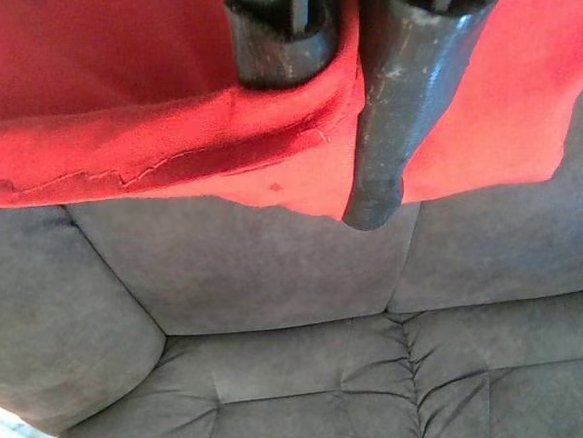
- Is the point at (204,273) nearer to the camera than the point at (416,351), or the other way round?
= point at (204,273)
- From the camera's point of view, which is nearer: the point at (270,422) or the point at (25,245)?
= point at (25,245)
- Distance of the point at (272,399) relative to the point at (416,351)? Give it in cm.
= 30.9
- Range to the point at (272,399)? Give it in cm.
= 74.3
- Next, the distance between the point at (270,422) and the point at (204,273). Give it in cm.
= 33.7
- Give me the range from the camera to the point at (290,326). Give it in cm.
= 77.9
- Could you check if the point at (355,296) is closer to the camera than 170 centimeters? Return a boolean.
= true
